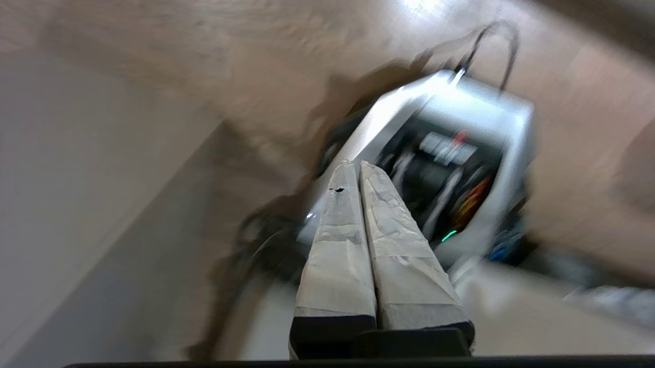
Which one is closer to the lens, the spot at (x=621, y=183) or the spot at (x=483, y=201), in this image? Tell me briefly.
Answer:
Going with the spot at (x=483, y=201).
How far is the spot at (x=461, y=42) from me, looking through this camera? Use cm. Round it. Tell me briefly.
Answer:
Estimated at 92 cm.
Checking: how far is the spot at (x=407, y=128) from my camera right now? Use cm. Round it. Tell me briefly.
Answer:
About 80 cm from the camera.
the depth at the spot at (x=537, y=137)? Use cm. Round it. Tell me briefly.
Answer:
I'd say 103 cm.
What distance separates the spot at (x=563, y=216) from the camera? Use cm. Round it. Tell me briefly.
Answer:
The spot at (x=563, y=216) sits about 121 cm away.
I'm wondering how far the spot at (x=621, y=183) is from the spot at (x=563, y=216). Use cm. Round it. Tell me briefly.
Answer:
Straight line: 21 cm.
